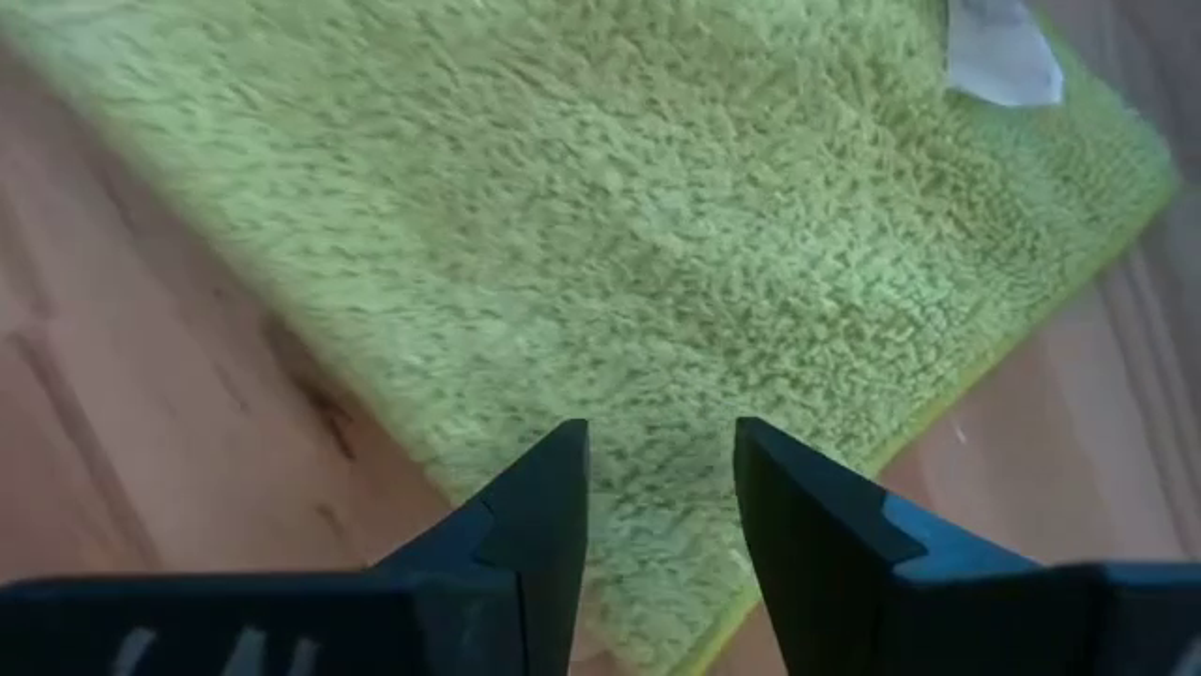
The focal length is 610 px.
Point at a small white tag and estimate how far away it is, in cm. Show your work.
Location: (1003, 66)
Opposite edges: (948, 53), (1051, 53)
Size in the image = 1051 - 948 = 103 px
Physical size ~ 2.3 cm
Distance = focal length * physical size / size in the image = 610 * 2.3 / 103 = 13.6 cm
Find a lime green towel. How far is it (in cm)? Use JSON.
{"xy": [652, 216], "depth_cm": 12.5}
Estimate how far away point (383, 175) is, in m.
0.121
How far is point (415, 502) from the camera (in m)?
0.118
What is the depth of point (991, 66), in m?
0.131
